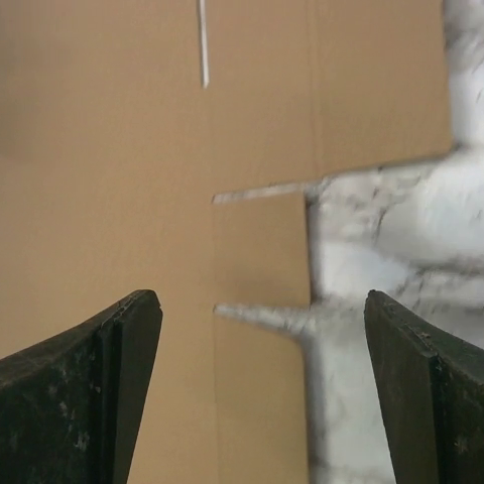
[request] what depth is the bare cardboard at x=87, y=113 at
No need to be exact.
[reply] Roughly 29cm.
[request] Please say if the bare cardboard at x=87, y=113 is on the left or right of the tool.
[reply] Left.
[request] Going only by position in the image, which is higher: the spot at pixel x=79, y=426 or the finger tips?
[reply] The finger tips.
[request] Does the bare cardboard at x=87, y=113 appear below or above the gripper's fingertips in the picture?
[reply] Above.
